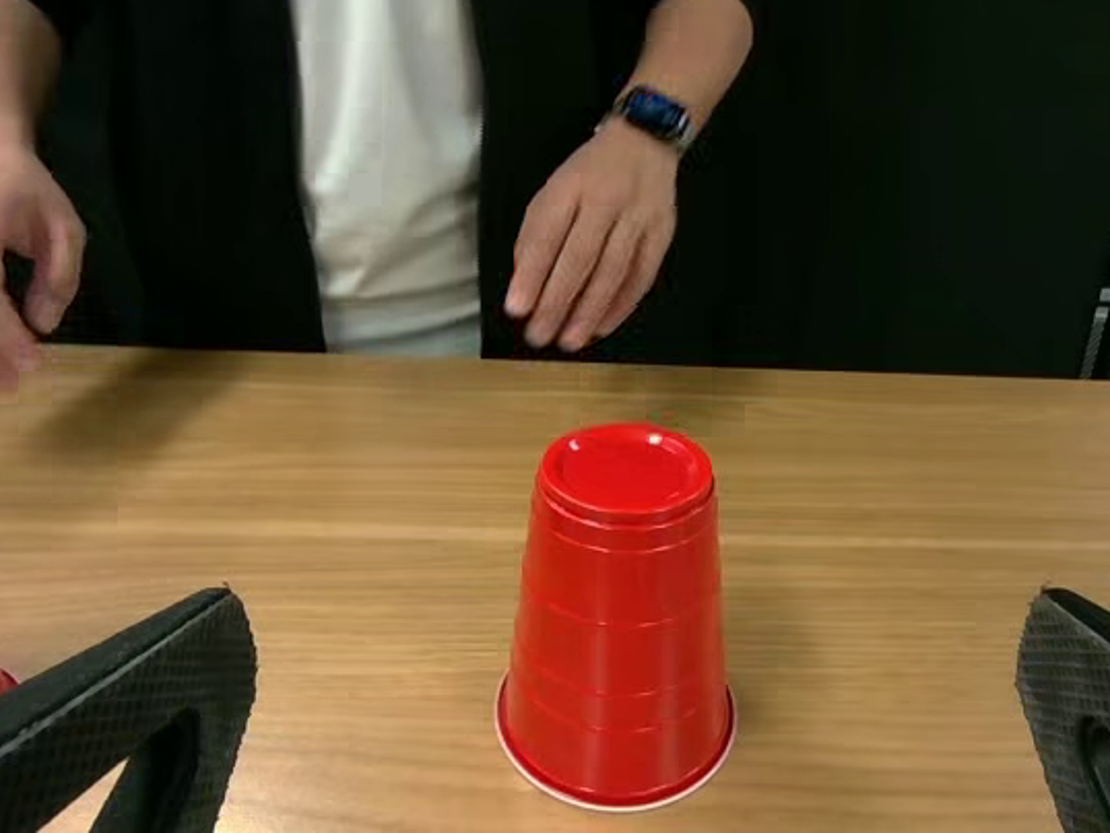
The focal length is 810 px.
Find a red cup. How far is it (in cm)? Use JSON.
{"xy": [615, 704], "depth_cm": 27.4}
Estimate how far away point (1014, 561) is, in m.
0.423
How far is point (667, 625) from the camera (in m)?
0.270
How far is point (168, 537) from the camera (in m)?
0.415
